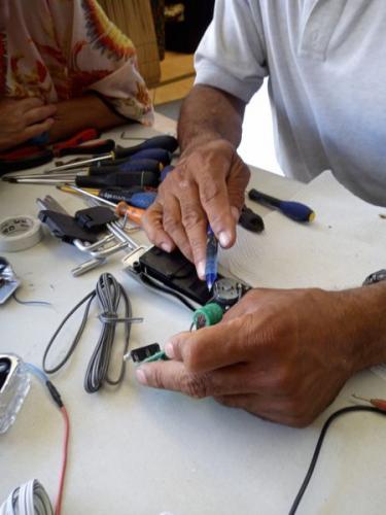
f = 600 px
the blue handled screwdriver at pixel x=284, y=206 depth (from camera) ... 67 cm.
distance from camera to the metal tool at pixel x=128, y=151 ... 81 cm.
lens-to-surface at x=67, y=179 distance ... 77 cm.
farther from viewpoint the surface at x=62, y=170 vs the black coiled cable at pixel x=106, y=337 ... The surface at x=62, y=170.
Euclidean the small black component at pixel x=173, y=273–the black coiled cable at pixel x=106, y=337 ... 9 cm.
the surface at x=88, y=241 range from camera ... 65 cm.
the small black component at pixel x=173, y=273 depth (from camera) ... 58 cm.
